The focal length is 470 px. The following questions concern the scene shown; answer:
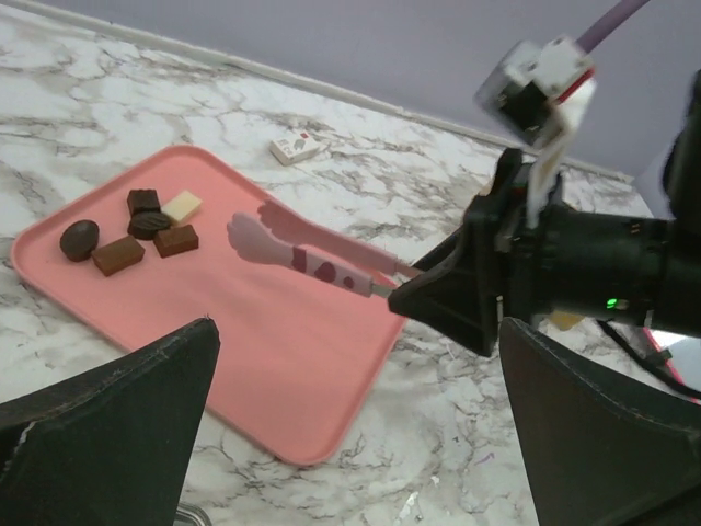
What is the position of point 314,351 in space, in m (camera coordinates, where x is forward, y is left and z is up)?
(0.439, 0.032, -0.081)

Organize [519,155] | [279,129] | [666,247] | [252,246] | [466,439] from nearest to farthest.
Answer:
[666,247] → [519,155] → [252,246] → [466,439] → [279,129]

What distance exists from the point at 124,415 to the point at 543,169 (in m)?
0.194

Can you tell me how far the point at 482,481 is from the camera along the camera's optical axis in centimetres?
42.5

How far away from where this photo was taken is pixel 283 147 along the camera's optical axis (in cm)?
57.1

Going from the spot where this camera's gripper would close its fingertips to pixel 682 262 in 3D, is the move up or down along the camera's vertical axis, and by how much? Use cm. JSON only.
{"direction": "up", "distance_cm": 2.1}

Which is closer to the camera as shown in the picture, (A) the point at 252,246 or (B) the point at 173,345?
(B) the point at 173,345

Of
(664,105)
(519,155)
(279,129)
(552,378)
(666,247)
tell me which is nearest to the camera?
(552,378)

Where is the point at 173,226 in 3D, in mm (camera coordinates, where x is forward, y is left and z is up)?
(456, 165, 34)

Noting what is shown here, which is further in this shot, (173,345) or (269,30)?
(269,30)

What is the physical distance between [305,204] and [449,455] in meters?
0.307

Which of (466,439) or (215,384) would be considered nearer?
(215,384)

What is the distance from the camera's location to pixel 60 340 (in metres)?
0.368

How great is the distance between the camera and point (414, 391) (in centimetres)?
45.6

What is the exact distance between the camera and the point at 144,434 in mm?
103

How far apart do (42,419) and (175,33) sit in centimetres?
67.5

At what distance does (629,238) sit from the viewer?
221 millimetres

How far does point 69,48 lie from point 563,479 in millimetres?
649

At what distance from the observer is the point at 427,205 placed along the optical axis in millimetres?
635

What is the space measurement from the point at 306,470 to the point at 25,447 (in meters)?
0.336

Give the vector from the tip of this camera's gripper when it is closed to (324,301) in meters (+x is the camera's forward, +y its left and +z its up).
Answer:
(0.326, 0.027, -0.018)

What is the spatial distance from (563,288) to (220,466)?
10.81 inches

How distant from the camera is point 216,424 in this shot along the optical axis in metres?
0.371

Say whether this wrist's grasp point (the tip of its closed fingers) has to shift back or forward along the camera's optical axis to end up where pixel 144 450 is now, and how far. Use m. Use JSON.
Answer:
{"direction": "back", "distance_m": 0.046}

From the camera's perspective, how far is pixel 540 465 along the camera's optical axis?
0.359 ft

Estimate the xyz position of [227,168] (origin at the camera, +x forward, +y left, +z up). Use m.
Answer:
(0.520, 0.132, 0.102)

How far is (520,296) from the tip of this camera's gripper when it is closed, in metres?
0.127
